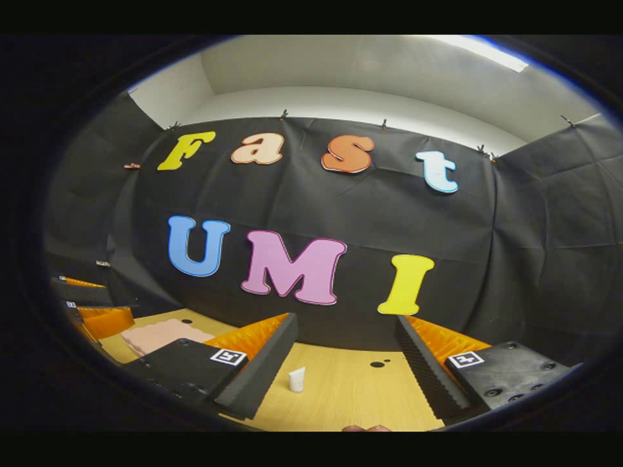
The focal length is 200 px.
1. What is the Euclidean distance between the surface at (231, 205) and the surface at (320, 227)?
15.8 inches.
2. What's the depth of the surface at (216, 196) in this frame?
31.1 inches.
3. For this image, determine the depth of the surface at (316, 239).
27.4 inches.
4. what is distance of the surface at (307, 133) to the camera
30.9 inches.
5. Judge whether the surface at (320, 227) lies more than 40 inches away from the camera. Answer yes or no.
No.
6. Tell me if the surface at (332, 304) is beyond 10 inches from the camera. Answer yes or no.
Yes.
